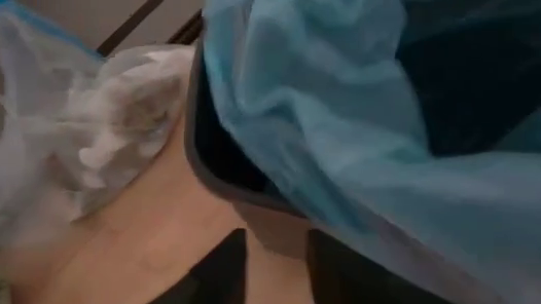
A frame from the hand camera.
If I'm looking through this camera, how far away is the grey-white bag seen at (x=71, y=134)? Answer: approx. 38.5 centimeters
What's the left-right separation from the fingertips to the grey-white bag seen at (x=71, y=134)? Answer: left by 21.8 centimeters
